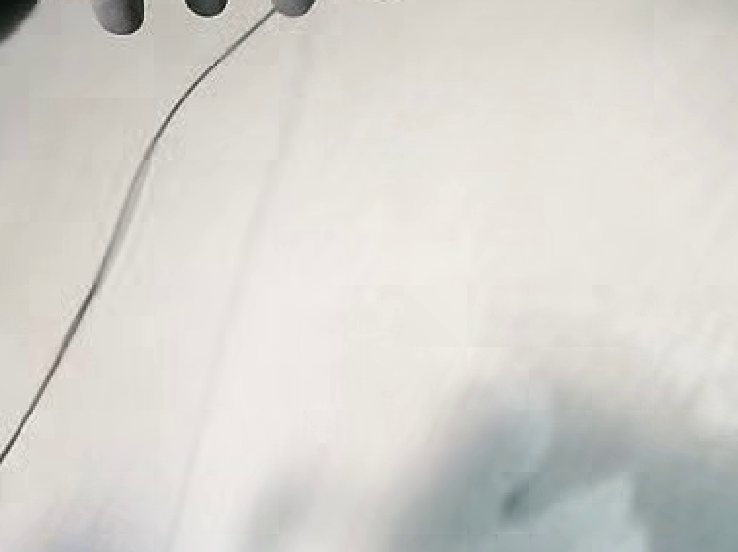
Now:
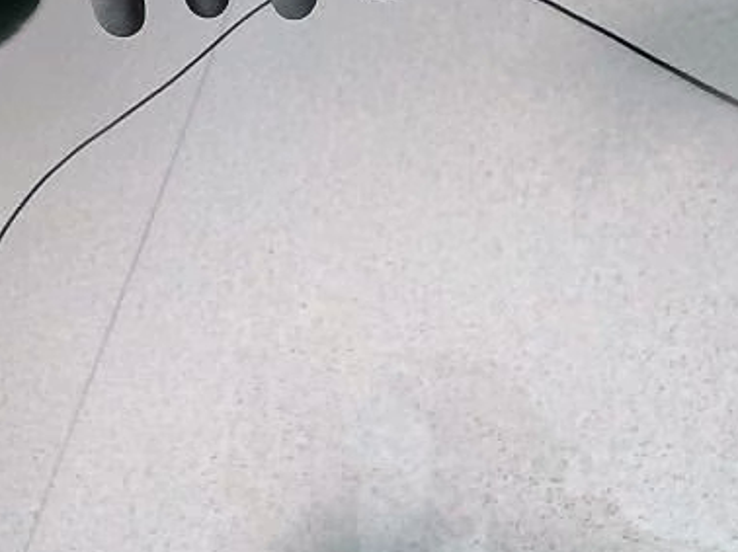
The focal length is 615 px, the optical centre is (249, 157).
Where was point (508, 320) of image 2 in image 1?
[694, 187]
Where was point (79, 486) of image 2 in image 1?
[250, 365]
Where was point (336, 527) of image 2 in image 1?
[507, 396]
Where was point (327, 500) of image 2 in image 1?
[495, 371]
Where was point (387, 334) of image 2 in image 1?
[552, 211]
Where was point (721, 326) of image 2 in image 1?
out of view
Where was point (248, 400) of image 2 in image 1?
[406, 283]
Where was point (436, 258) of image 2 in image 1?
[604, 130]
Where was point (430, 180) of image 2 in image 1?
[593, 49]
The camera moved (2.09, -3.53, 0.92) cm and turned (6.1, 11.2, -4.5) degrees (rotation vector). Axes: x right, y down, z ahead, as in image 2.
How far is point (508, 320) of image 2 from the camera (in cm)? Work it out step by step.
Same point in image 1: (694, 187)
Lens distortion: small
Without the rotation = (694, 187) rotated by (-6.1, -11.2, 4.5) degrees = (530, 274)
Disparity in y = 274 - 320 = -46 px
Pixels from centre = 274 - 157 = 117 px
Depth = (focal length × move down - pixels from centre × move ahead) / disparity = (615 × (-3.53) - 117 × 0.92) / (-46) = (-2170.95 - 107.64) / (-46) = -2278.59 / (-46) = 49.5 cm
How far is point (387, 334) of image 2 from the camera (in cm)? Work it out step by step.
Same point in image 1: (552, 211)
Lens distortion: small
Without the rotation = (552, 211) rotated by (-6.1, -11.2, 4.5) degrees = (411, 290)
Disparity in y = 290 - 334 = -44 px
Pixels from centre = 290 - 157 = 133 px
Depth = (focal length × move down - pixels from centre × move ahead) / disparity = (615 × (-3.53) - 133 × 0.92) / (-44) = (-2170.95 - 122.36) / (-44) = -2293.31 / (-44) = 52.1 cm
